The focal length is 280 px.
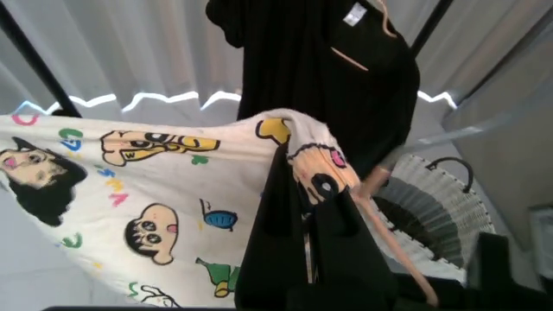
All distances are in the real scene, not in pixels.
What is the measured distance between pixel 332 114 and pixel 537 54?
130.3 cm

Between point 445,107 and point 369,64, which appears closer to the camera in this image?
point 369,64

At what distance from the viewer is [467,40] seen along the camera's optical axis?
1423mm

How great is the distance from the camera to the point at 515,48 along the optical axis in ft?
4.50

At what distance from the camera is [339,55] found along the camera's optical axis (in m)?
0.49

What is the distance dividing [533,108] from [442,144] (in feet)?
1.44

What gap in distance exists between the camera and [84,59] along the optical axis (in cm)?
120.3

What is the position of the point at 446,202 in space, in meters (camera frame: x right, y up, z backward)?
(0.622, -0.166, -1.004)

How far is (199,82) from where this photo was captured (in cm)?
141.1

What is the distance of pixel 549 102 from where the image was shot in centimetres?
119.7

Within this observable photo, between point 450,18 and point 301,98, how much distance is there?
1163mm

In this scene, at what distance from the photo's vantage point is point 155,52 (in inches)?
49.27

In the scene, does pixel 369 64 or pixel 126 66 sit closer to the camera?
pixel 369 64

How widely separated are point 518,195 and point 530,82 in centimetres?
52.6

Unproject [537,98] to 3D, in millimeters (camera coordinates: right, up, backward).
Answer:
(1178, 262, -1234)

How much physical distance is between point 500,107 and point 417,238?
2.727 feet

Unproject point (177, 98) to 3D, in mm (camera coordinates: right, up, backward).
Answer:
(-516, 310, -1501)

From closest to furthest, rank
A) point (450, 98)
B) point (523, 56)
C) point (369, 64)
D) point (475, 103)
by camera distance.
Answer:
point (369, 64) → point (523, 56) → point (475, 103) → point (450, 98)

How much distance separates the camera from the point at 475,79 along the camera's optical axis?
1.58 meters

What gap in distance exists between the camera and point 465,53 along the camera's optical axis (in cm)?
150.4

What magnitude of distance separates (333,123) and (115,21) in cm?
101.7

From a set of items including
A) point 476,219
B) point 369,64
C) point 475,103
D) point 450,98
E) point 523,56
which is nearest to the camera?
point 369,64

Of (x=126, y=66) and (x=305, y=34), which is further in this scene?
(x=126, y=66)
